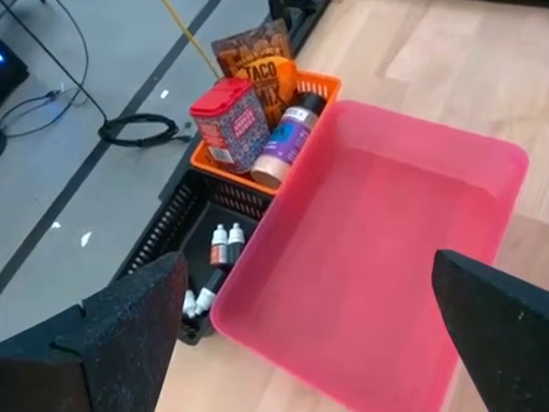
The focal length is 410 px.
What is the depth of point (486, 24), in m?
0.497
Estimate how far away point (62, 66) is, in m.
2.108
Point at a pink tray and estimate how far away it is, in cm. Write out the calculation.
Pixel: (391, 240)
Edge pixels: (316, 388), (413, 118)
Apparent span = sqrt((413 - 316)^2 + (388 - 118)^2) = 287 px
Physical span: about 26.0 cm
Depth = focal length * physical span / apparent span = 410 * 26.0 / 287 = 37.1 cm
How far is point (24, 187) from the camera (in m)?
1.762
